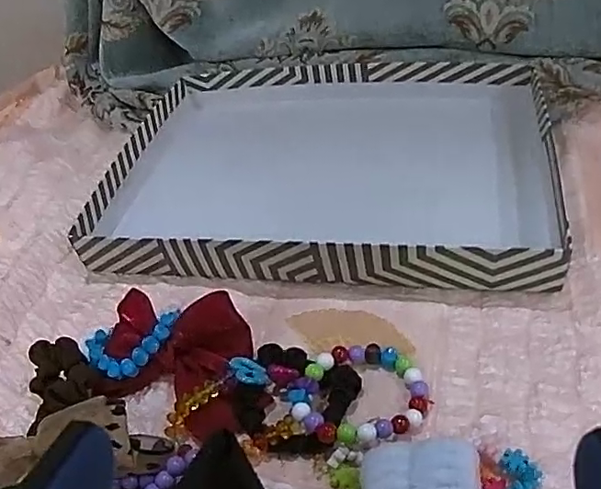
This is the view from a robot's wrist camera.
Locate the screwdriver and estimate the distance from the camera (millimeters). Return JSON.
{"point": null, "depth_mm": null}
